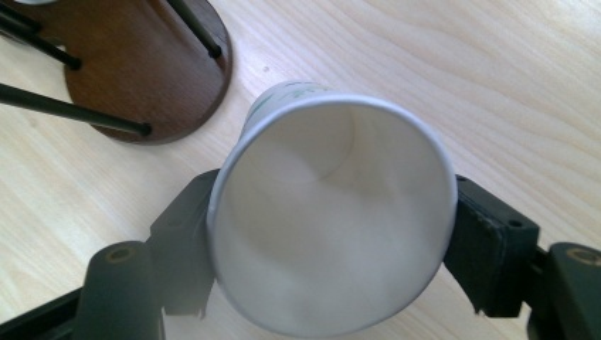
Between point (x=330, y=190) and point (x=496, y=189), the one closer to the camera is point (x=330, y=190).
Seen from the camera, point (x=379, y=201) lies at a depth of 115 mm.
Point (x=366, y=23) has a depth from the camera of 194 mm.
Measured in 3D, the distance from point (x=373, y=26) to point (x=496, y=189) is 124 mm.
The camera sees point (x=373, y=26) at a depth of 193 mm.
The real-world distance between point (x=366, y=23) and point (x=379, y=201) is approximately 132 mm.
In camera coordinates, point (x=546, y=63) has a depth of 184 mm.
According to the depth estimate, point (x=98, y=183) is 199 mm from the camera.
